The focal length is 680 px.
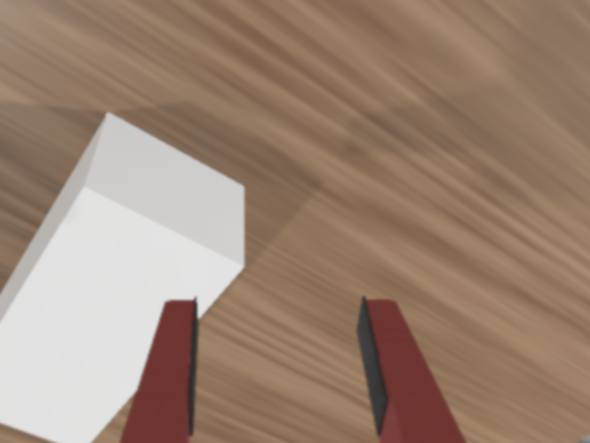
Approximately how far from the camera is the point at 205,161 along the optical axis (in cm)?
19.5

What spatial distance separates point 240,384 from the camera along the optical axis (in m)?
0.255

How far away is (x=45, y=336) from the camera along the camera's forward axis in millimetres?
184

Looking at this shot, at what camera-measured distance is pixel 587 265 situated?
0.227 metres

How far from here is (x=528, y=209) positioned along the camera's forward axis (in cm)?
21.2

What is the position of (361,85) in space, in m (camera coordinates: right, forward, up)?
(0.017, 0.184, 0.036)

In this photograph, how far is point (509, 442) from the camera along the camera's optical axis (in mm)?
284

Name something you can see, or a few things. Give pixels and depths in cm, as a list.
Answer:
- block (103,285): 17.4 cm

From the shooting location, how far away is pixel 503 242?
0.719 feet

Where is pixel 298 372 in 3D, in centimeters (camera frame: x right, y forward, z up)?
(0.1, 25.2, -5.6)

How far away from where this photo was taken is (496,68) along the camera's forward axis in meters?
0.183
